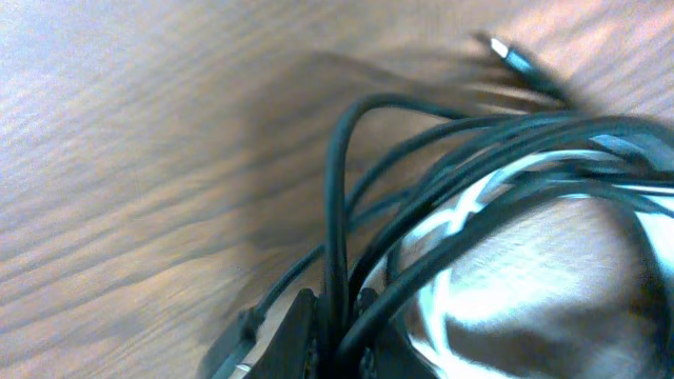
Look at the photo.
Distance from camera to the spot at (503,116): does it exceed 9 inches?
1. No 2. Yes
1
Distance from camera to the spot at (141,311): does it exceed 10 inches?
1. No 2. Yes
1
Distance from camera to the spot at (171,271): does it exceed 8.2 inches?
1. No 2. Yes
1
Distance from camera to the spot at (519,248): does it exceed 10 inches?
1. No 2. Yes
1
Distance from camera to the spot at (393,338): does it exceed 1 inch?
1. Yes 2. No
1
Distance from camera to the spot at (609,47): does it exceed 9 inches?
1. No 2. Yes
1
